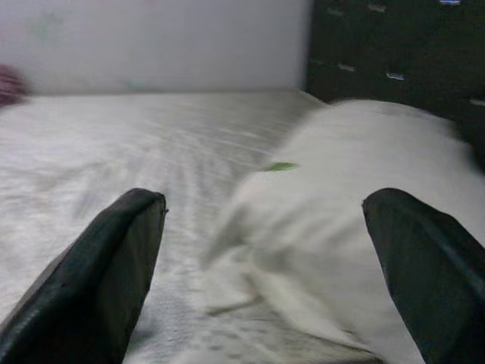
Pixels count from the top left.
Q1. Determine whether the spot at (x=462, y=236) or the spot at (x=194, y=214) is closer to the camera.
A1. The spot at (x=462, y=236)

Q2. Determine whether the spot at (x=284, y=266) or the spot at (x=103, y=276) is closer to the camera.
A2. The spot at (x=103, y=276)

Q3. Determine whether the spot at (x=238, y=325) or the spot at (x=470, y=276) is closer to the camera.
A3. The spot at (x=470, y=276)

